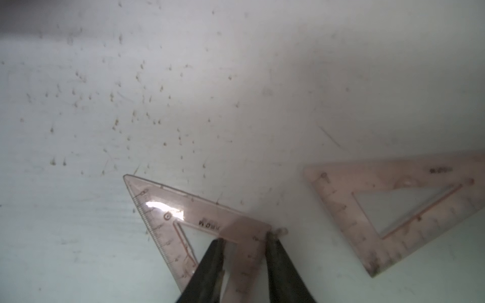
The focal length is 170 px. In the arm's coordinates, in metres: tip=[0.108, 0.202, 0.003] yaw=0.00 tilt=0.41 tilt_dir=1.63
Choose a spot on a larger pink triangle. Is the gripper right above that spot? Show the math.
Larger pink triangle: at (341, 199)
Going straight down, the gripper lands at: (243, 247)
Gap right in the picture ≈ 0.054 m
Gap up in the picture ≈ 0.026 m
Picture right, in the arm's axes = (cos(yaw), sin(yaw)) = (cos(0.00), sin(0.00)) = (1.000, 0.000)
Picture up, in the arm's axes = (-sin(yaw), cos(yaw)) = (0.000, 1.000)
Move = gap right * picture right + gap up * picture up = 0.054 * (1.000, 0.000) + 0.026 * (0.000, 1.000) = (0.054, 0.026) m
New position = tip + move = (0.108, 0.202) + (0.054, 0.026) = (0.162, 0.228) m
Length of the move = sqrt(0.054^2 + 0.026^2) = 0.060 m
Lined up (within 0.02 m)? 0.060 >= 0.02, so no
